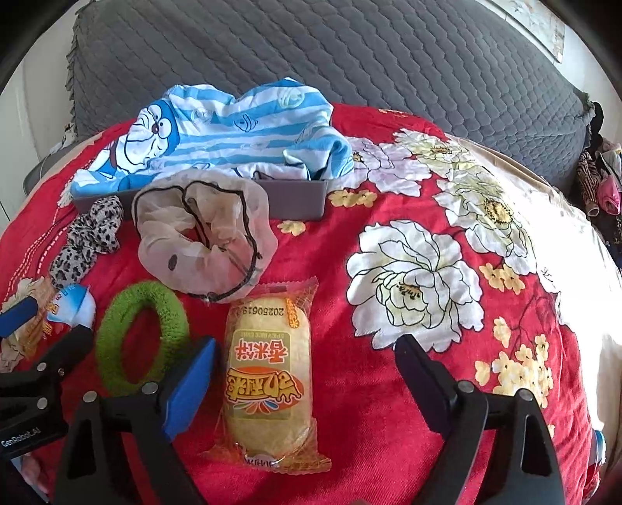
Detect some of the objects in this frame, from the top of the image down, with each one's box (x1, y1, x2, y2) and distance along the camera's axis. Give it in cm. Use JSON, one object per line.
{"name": "blue striped cloth", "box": [71, 78, 353, 197], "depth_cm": 29.6}
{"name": "beige organza scrunchie", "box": [132, 169, 278, 302], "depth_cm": 14.1}
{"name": "gray plastic box", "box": [73, 179, 328, 221], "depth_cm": 17.7}
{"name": "packaged rice cracker", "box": [208, 278, 331, 474], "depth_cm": 8.1}
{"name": "green fuzzy hair tie", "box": [95, 281, 190, 396], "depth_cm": 11.6}

